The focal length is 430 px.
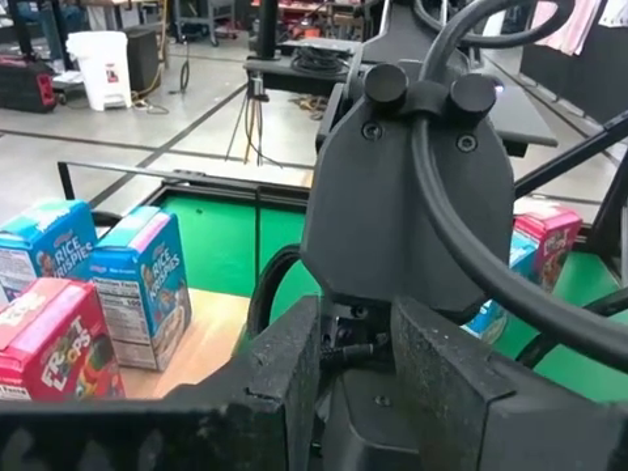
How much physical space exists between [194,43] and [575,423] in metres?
6.61

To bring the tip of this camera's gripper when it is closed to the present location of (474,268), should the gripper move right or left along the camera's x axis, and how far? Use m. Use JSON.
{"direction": "right", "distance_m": 0.024}

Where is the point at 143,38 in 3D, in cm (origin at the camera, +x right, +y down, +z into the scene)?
(-160.5, -184.9, 398.5)

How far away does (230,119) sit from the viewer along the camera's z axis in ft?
12.48

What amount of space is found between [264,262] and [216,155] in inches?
106.24

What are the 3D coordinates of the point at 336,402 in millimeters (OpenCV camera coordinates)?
(9, 63, 158)

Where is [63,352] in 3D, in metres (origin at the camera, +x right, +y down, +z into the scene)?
(-0.151, 0.071, 0.254)

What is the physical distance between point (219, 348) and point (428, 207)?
329 mm

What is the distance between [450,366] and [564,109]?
5447mm

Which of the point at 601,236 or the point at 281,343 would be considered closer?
the point at 281,343

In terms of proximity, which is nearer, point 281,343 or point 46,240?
point 281,343

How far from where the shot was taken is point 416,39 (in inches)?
9.66

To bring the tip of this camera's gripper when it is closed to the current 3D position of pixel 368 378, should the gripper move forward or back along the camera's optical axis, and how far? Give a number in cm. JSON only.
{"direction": "forward", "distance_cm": 5.1}

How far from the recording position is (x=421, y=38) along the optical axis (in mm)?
247

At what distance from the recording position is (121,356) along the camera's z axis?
0.36 meters

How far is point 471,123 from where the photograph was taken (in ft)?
0.41

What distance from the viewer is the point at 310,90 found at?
1.08m

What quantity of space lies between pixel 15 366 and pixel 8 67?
13.918 ft

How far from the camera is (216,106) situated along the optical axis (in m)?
4.10

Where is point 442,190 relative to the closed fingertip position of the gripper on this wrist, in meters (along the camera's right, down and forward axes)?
(0.023, -0.032, 0.004)

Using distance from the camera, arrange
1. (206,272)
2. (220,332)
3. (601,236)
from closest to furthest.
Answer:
(220,332)
(206,272)
(601,236)

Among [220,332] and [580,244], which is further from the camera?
[580,244]

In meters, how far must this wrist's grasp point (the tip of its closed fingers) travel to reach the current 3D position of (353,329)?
0.08

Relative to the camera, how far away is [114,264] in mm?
307

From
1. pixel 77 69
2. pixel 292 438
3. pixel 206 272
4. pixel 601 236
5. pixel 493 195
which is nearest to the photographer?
pixel 292 438

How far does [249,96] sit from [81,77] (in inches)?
129.29

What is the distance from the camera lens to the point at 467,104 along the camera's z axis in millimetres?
122
